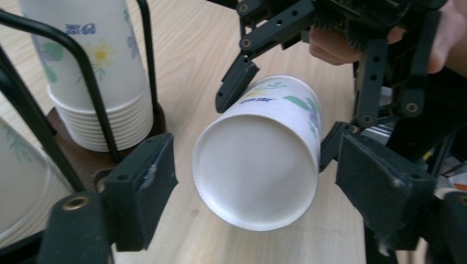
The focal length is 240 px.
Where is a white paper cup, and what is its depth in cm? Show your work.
Position in the image: (257, 150)
Opposite edges: (194, 148), (318, 156)
Size in the image = √((318 − 194)² + (156 − 148)²) = 124 px
Actual size ≈ 5.0 cm
Distance from the camera = focal length × actual size / size in the image = 240 × 5.0 / 124 = 9.7 cm
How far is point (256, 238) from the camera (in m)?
0.20
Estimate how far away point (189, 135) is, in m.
0.25
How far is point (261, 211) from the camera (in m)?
0.10
